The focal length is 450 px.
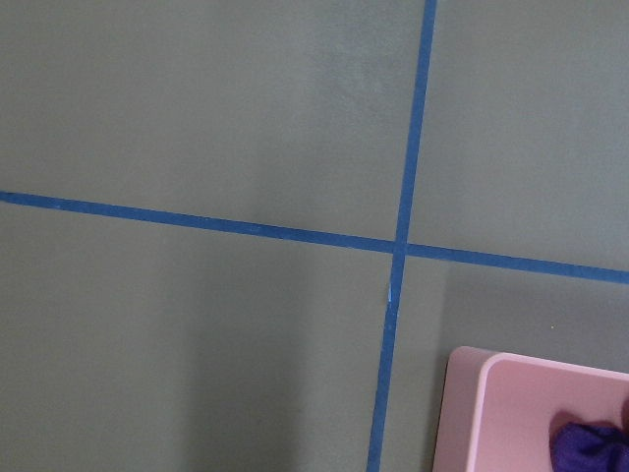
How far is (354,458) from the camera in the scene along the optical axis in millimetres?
355

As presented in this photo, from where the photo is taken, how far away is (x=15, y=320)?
0.376 metres

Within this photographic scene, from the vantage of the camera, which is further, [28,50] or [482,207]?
[28,50]

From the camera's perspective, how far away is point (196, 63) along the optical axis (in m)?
0.391

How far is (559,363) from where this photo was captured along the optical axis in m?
0.258

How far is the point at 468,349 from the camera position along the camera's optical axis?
339 mm

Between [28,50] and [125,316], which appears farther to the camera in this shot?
[28,50]

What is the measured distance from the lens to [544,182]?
37.1 centimetres

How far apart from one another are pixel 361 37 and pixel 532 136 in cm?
16.5

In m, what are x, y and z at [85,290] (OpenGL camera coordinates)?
(-0.190, -0.046, -0.376)

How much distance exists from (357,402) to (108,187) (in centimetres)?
27.1

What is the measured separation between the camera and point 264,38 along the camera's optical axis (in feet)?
1.284

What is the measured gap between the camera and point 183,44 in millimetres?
393

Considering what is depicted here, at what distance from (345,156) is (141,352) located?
232 millimetres

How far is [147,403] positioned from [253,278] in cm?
13.0

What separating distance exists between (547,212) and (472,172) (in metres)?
0.069

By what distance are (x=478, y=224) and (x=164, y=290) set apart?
0.262m

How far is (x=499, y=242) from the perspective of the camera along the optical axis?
14.49 inches

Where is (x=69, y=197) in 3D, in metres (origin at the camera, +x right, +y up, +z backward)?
(-0.208, 0.032, -0.384)

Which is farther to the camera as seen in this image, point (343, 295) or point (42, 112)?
point (42, 112)

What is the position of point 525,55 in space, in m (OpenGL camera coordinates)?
(0.176, 0.151, -0.382)
